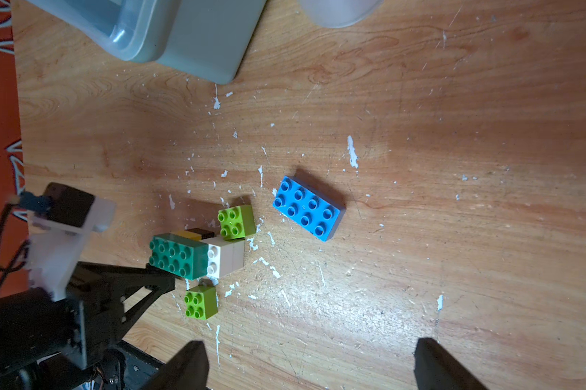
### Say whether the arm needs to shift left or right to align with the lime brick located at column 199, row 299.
Left

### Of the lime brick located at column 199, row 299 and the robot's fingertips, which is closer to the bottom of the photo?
The robot's fingertips

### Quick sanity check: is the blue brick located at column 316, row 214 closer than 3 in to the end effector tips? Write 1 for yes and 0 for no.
0

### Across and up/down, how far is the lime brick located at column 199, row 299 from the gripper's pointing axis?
13.4 cm left, 12.9 cm down

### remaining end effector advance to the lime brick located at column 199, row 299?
15.6 cm

